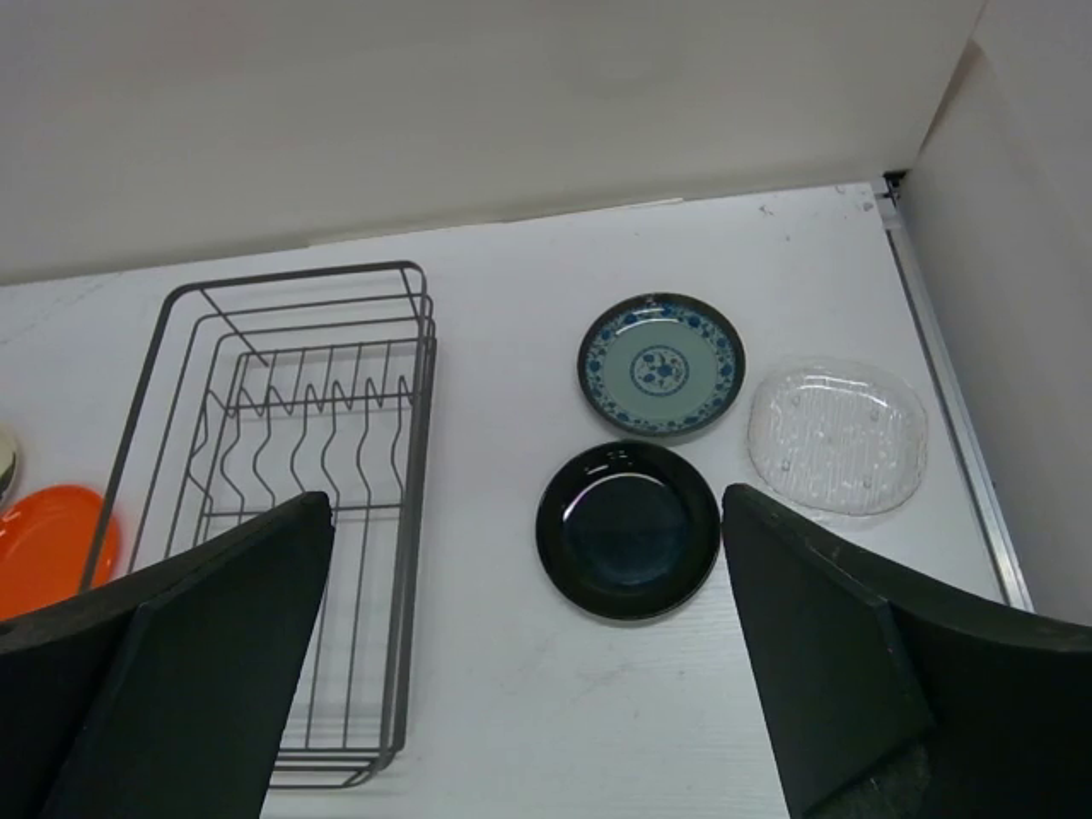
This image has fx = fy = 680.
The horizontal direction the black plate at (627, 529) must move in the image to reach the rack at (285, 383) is left.
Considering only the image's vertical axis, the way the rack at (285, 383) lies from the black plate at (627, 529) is up.
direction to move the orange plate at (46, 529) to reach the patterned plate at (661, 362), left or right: right
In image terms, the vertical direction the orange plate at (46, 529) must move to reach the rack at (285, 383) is up.
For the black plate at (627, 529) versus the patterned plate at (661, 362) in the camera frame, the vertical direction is down.
